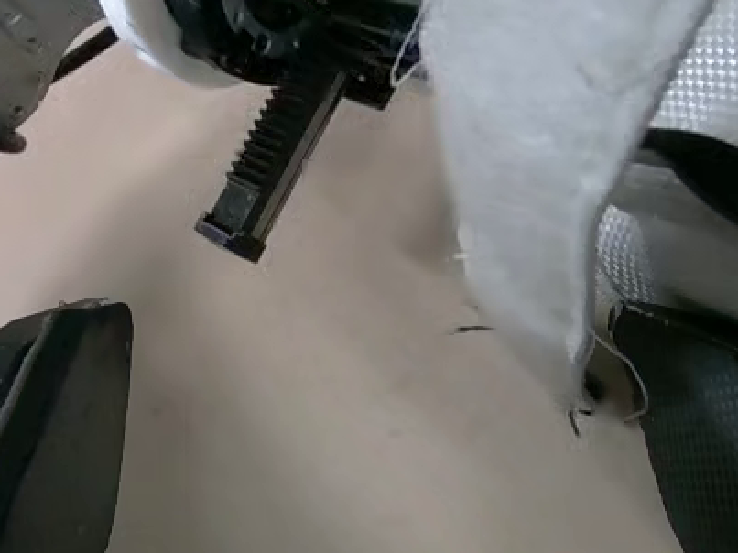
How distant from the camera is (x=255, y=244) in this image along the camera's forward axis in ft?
0.461

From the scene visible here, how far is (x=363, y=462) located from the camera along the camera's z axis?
153 millimetres

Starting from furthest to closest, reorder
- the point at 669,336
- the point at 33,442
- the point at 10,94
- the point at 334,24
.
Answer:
1. the point at 10,94
2. the point at 334,24
3. the point at 669,336
4. the point at 33,442

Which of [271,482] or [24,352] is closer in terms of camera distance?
[24,352]

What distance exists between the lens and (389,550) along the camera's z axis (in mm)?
139

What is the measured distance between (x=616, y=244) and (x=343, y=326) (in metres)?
0.090

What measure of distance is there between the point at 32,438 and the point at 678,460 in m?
0.068

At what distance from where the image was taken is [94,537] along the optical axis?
76mm

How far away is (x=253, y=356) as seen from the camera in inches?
7.59

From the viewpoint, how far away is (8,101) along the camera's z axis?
0.573 ft

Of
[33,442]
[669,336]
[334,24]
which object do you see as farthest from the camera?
[334,24]

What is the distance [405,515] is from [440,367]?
0.102ft

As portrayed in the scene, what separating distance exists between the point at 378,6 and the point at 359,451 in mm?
91

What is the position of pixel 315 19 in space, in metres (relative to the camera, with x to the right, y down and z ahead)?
(-0.010, -0.047, 0.128)

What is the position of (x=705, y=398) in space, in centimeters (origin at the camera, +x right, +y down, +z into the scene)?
(3.5, 1.3, 7.7)

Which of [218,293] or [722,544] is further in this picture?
[218,293]

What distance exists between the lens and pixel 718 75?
0.080m

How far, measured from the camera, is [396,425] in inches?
6.01

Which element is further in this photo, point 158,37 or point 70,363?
point 158,37

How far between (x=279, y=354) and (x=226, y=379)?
1.9cm

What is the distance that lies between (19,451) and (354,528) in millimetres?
97

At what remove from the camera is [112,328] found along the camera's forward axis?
0.088 m

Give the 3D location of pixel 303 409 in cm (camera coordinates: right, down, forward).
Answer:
(-1.6, 3.2, 17.2)
